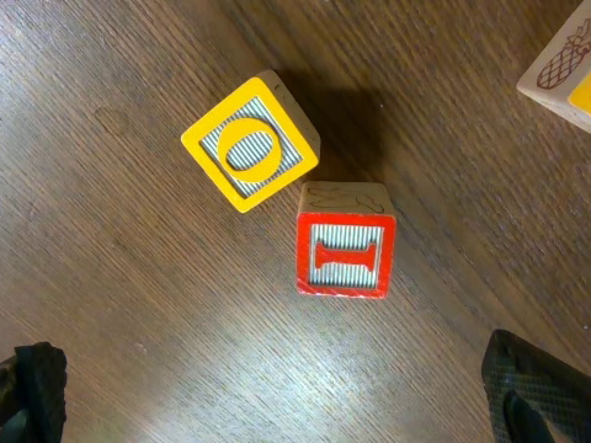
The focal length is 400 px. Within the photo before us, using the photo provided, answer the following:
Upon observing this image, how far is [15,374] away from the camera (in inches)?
2.81

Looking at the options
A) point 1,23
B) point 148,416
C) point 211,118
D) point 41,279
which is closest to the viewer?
point 211,118

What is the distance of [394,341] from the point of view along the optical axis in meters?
0.177

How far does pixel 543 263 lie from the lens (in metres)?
0.157

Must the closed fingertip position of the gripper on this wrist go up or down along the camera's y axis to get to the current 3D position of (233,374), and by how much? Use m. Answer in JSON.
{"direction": "down", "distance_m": 0.041}

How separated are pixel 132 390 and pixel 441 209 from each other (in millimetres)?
177

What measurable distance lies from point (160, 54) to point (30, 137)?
0.218 ft

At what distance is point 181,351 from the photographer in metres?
0.191

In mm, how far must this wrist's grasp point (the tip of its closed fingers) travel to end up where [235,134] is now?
63

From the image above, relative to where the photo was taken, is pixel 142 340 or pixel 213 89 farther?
pixel 142 340

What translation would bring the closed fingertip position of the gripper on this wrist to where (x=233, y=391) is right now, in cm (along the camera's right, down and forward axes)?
(-2.2, 5.2, 10.4)

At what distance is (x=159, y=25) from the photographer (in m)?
0.132

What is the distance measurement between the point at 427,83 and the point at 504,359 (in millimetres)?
89

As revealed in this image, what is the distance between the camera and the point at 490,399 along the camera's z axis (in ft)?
0.288

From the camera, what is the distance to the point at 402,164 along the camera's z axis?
5.73 inches

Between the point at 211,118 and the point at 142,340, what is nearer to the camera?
the point at 211,118

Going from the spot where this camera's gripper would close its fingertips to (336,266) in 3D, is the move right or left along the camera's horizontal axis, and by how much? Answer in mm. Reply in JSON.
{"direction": "right", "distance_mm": 22}

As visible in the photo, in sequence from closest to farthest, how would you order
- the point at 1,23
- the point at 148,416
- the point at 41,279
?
the point at 1,23 < the point at 41,279 < the point at 148,416

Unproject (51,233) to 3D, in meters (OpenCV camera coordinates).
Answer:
(-0.109, 0.005, 0.169)

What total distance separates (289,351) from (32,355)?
0.404ft

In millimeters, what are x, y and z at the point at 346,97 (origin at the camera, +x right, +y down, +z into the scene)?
(17, -42, 137)

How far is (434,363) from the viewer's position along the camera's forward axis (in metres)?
0.180

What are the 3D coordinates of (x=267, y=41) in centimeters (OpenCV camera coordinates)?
(-0.9, -6.0, 13.2)

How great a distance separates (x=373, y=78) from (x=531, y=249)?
8.7cm

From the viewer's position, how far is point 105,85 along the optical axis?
5.56 inches

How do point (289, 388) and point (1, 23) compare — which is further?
point (289, 388)

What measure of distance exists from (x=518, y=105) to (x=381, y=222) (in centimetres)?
6.1
